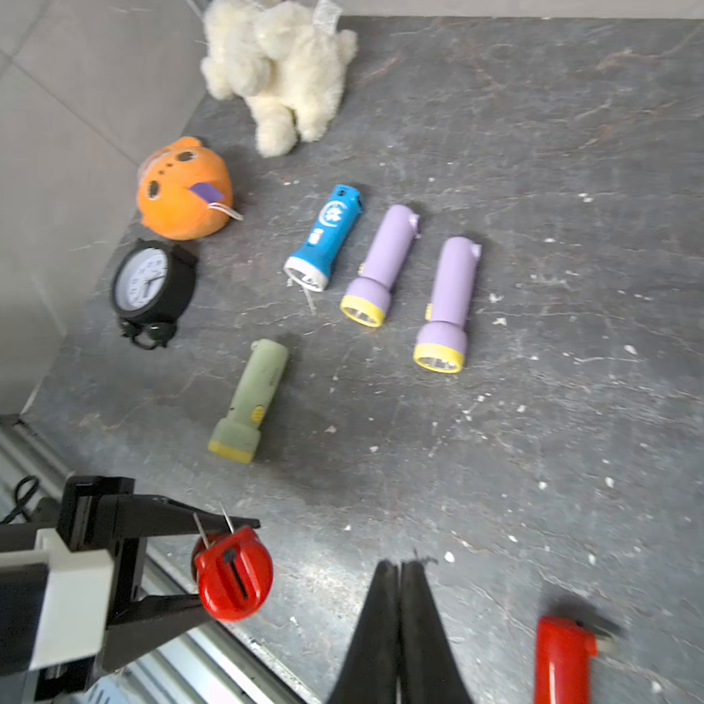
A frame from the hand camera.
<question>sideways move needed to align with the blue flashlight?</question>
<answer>Looks like 0.105 m left.</answer>
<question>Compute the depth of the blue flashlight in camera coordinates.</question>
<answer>Roughly 0.423 m.</answer>
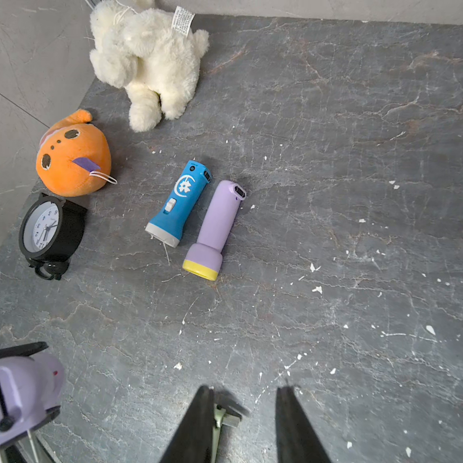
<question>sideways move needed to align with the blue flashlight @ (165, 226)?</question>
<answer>Looks like 0.109 m left.</answer>
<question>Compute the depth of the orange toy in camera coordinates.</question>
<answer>Roughly 0.403 m.</answer>
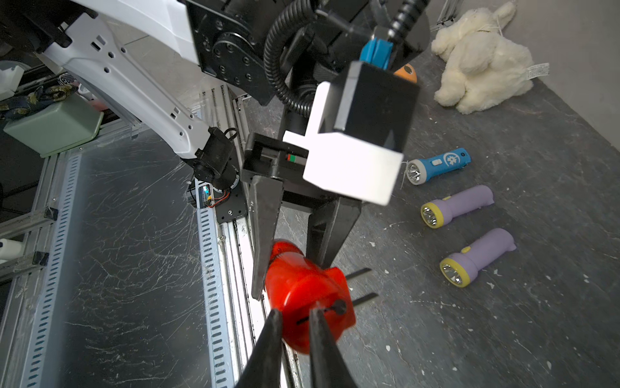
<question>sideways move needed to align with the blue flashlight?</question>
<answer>Looks like 0.238 m right.</answer>
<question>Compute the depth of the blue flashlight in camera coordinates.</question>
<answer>Roughly 0.420 m.</answer>
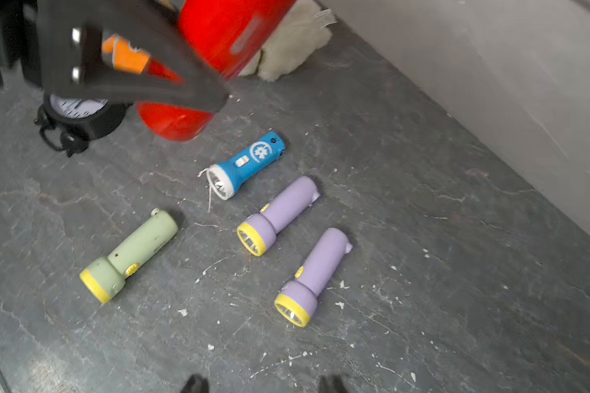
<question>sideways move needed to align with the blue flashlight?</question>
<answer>Looks like 0.055 m left.</answer>
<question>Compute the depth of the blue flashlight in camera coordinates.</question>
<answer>Roughly 0.462 m.</answer>
